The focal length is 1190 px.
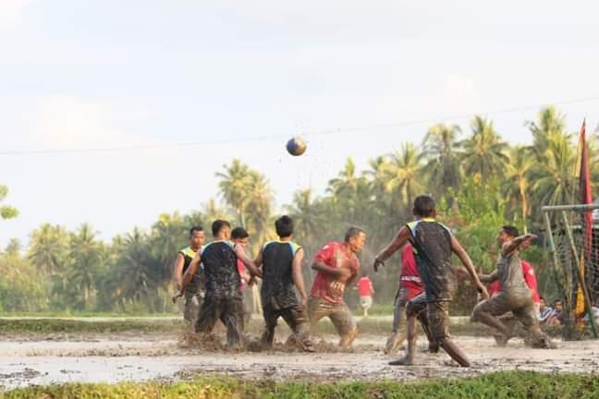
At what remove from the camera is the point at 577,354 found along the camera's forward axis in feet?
47.0

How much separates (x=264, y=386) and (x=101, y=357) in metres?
6.46

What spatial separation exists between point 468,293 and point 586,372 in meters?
27.1

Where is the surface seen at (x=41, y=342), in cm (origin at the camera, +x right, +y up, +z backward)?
(-437, -242, -2015)

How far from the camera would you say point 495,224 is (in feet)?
166

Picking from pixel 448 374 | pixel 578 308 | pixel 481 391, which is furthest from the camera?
pixel 578 308

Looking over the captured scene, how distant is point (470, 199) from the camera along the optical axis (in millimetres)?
52993

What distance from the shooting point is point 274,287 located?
14.8 metres

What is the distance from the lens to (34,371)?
11.3 meters

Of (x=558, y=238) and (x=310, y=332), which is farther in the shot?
(x=558, y=238)

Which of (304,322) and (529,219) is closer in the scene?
(304,322)

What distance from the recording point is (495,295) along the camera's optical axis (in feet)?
51.8

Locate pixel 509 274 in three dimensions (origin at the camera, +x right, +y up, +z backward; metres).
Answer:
(2.77, -0.99, -15.61)

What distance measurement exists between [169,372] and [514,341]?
8.65 m

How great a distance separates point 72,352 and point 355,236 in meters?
4.06

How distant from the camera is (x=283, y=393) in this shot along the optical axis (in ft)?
25.3

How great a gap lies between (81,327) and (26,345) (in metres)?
9.26

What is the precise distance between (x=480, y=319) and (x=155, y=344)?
17.9 ft

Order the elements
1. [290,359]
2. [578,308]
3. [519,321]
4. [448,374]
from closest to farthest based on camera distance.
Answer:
1. [448,374]
2. [290,359]
3. [519,321]
4. [578,308]

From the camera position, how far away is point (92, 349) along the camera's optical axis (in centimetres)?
1684

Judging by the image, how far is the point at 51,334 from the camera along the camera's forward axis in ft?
79.2

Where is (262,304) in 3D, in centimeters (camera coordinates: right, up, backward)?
(-46, -132, -1493)

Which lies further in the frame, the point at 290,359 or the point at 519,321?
the point at 519,321
